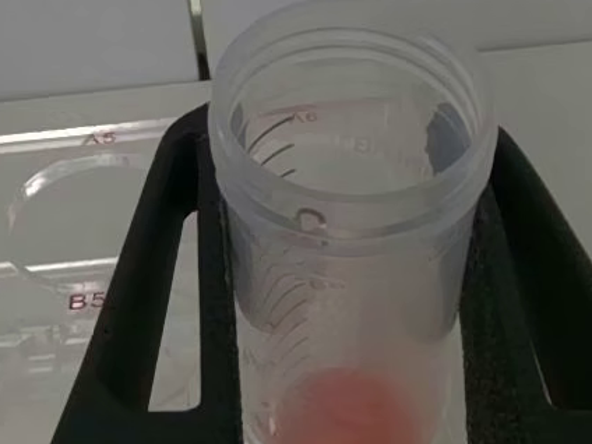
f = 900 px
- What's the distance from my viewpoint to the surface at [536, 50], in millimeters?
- 300 millimeters
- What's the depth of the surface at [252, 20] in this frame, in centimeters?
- 27.7 centimeters
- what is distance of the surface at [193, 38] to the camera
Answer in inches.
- 11.0 inches
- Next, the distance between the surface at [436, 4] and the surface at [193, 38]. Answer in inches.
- 3.0 inches
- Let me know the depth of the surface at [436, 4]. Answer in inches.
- 11.1 inches
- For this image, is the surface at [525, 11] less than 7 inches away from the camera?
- no
